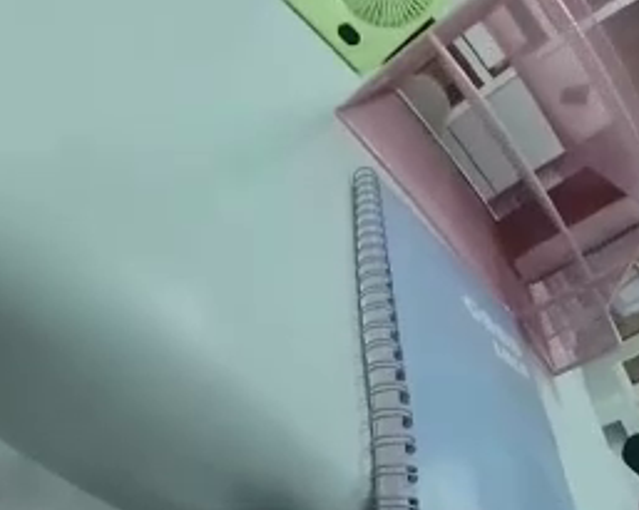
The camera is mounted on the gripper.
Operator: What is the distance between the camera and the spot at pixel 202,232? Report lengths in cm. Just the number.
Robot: 11.1
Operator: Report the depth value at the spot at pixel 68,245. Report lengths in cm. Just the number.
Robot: 8.0
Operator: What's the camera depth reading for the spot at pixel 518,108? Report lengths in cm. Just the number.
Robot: 187.2
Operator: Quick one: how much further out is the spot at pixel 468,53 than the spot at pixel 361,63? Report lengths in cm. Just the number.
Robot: 143.2
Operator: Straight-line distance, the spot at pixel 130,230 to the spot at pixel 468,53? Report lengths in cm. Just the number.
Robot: 218.5
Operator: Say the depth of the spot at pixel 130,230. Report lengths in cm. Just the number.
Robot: 9.5
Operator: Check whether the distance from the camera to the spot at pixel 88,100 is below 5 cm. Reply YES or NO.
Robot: NO
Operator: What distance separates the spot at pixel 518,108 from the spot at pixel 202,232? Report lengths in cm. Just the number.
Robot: 222.4
